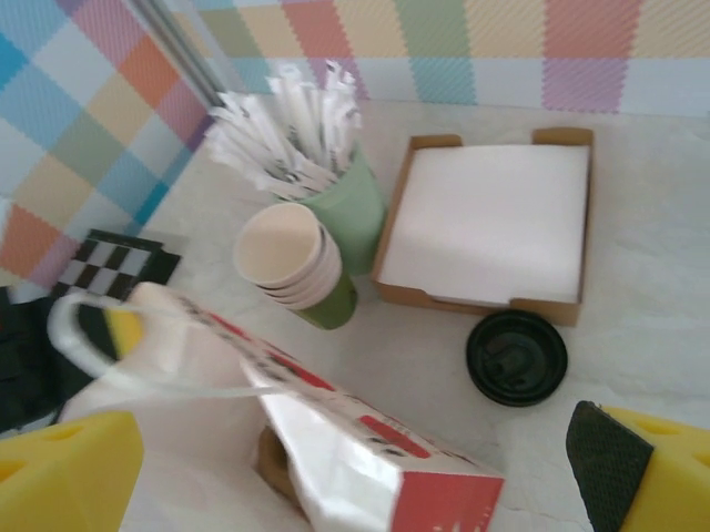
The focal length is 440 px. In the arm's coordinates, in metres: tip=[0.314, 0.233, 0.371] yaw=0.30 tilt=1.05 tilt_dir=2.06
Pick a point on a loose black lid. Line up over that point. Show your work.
Loose black lid: pixel (516, 356)
Going straight down, the gripper lands at: (483, 511)
Offset right in the image: about 0.053 m
Offset up in the image: about 0.128 m
Image right, in the arm's axes = (cos(yaw), sin(yaw)) = (cos(0.30), sin(0.30)) = (0.955, 0.296)
Image up, in the arm's axes = (-sin(yaw), cos(yaw)) = (-0.296, 0.955)
Move = offset right * image right + offset up * image up = 0.053 * (0.955, 0.296) + 0.128 * (-0.296, 0.955) = (0.013, 0.138) m
Target = tip + move = (0.314, 0.233) + (0.013, 0.138) = (0.327, 0.371) m
Length of the move = sqrt(0.013^2 + 0.138^2) = 0.139 m
Lined up already (within 0.02 m)? 0.139 >= 0.02, so no
